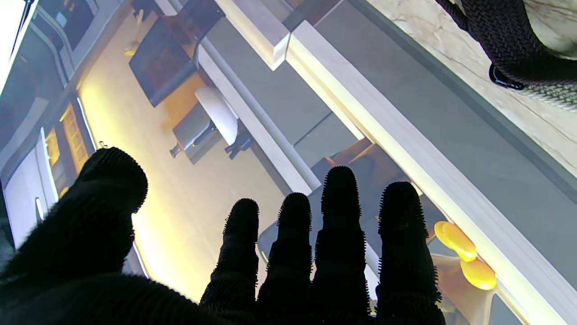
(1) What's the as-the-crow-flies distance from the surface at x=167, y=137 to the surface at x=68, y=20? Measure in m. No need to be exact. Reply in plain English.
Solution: Estimated: 0.61 m.
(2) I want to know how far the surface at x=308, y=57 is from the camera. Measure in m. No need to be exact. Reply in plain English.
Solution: That's 0.42 m.
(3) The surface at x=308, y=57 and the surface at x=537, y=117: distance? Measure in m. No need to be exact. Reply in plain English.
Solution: Straight line: 0.31 m.
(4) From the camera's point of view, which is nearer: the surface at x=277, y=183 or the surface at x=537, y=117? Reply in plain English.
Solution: The surface at x=537, y=117 is the nearer one.
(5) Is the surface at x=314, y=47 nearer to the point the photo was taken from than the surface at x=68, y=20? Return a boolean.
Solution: True
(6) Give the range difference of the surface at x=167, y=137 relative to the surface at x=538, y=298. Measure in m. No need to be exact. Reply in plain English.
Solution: That's about 0.24 m.
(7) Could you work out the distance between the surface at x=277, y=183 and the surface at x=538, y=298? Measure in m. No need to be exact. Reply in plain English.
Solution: Roughly 0.36 m in a straight line.
